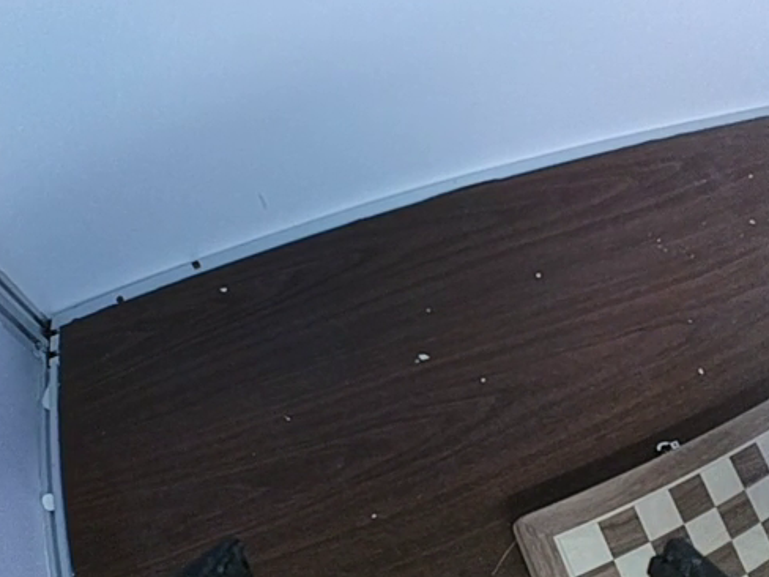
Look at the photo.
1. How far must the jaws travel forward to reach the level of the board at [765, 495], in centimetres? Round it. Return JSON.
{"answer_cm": 19}
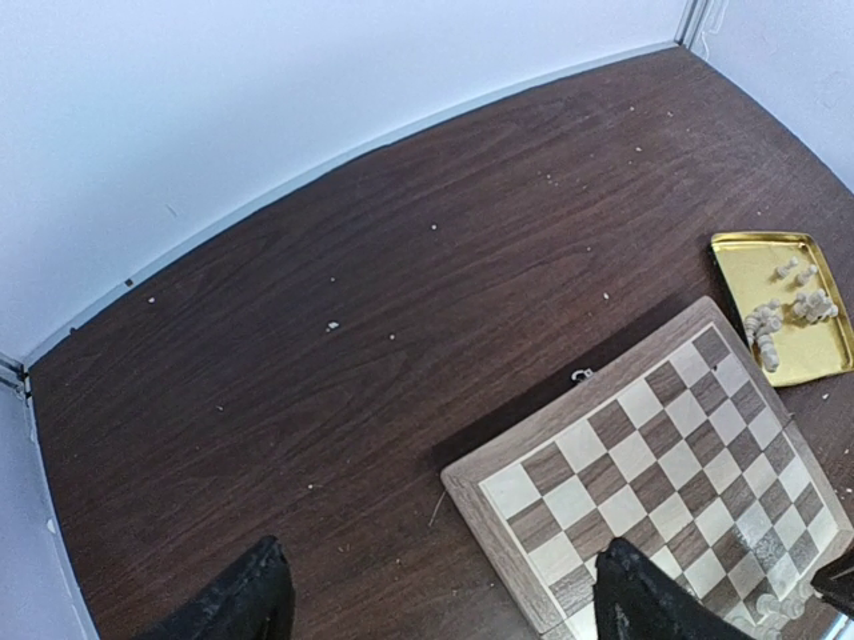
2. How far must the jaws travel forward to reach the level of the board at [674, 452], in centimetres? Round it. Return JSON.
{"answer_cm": 18}
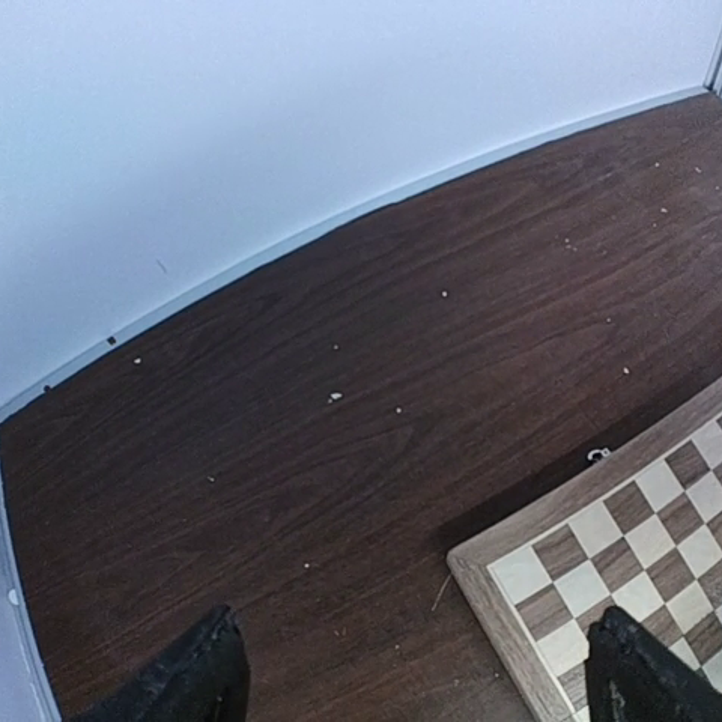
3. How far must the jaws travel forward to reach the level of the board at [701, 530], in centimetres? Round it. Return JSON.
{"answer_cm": 19}
